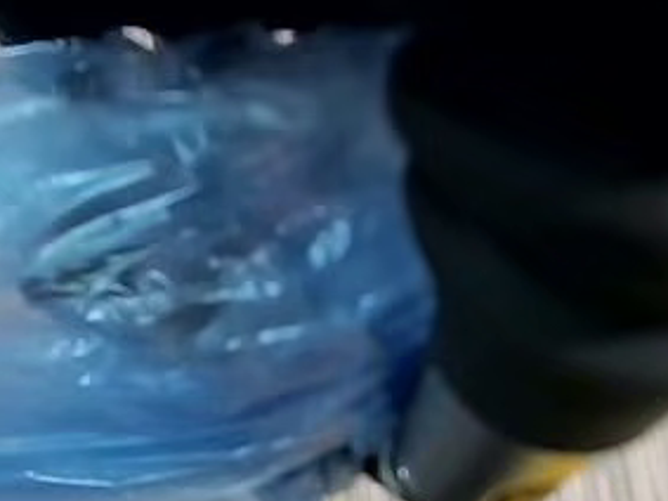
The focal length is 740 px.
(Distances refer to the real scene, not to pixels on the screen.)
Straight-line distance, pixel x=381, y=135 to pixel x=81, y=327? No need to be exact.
~5 centimetres.
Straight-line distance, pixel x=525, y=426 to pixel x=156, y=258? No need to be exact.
~5 centimetres.
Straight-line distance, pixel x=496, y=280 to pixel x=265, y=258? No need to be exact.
~3 centimetres.
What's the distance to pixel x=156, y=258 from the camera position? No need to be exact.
~10 centimetres.
